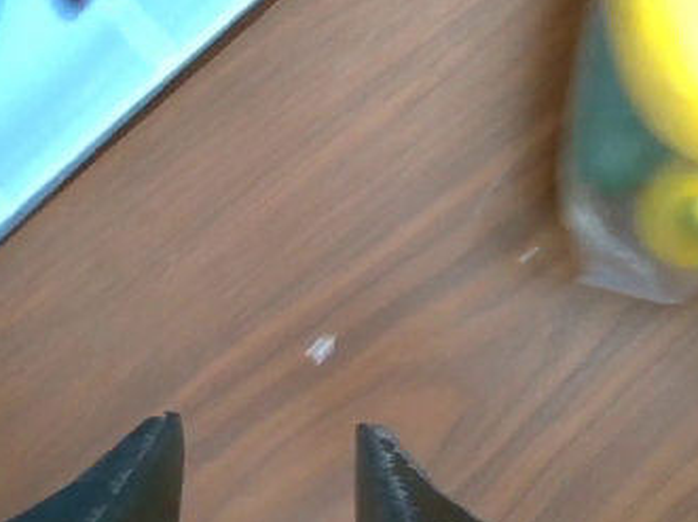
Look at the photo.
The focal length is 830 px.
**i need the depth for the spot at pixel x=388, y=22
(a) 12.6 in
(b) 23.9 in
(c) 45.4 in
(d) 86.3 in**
(a) 12.6 in

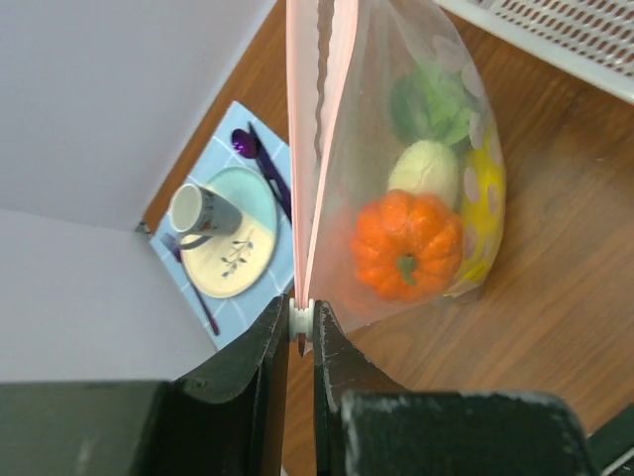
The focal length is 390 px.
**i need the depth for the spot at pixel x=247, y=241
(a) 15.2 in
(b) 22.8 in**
(b) 22.8 in

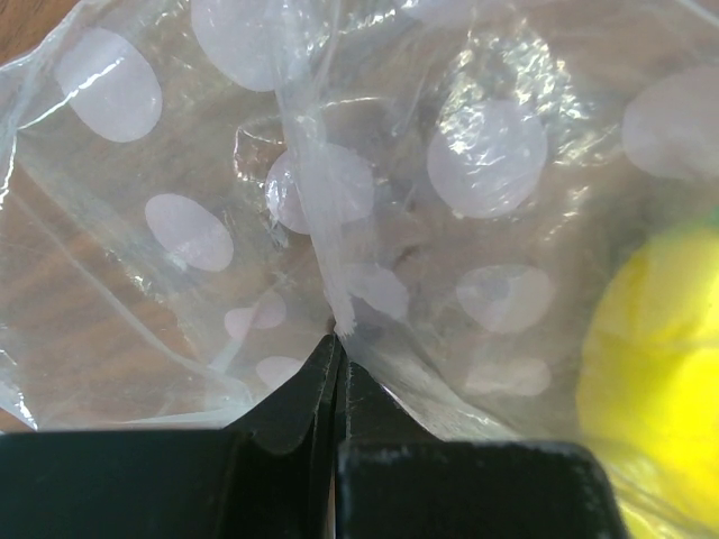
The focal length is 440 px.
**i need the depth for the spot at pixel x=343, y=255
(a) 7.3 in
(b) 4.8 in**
(b) 4.8 in

